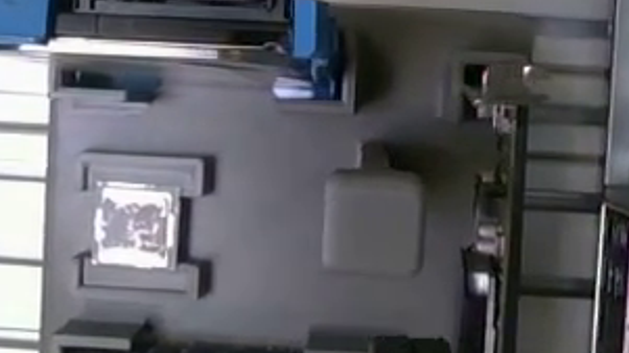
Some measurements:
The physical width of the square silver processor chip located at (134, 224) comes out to 1.4 inches.
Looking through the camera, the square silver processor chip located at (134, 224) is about 14.2 inches away.
